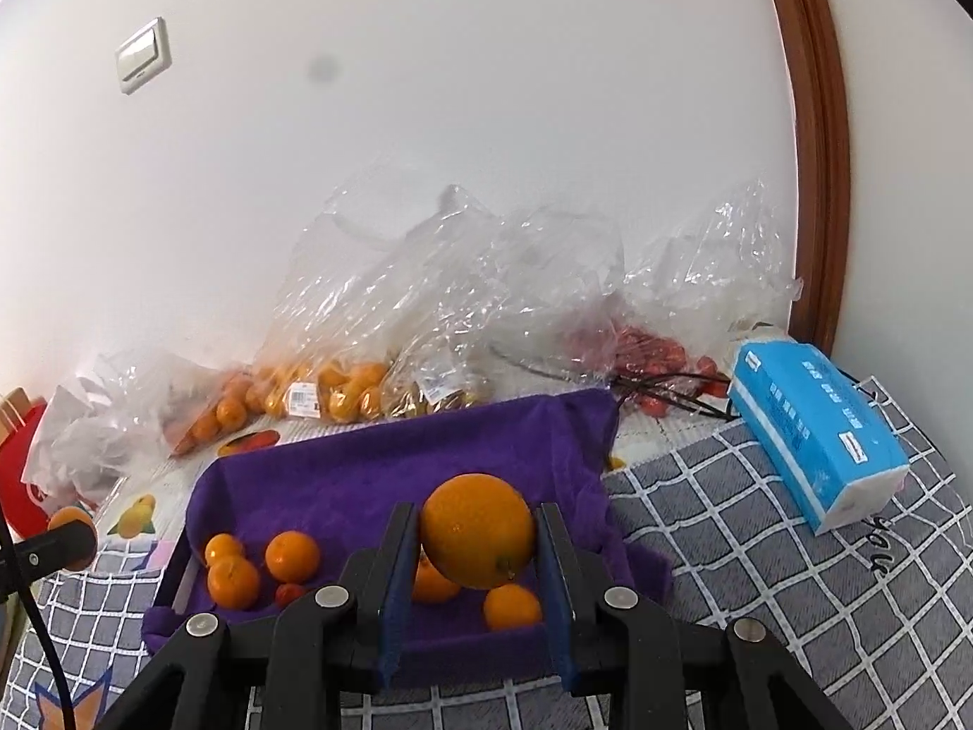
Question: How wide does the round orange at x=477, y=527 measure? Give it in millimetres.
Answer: 31

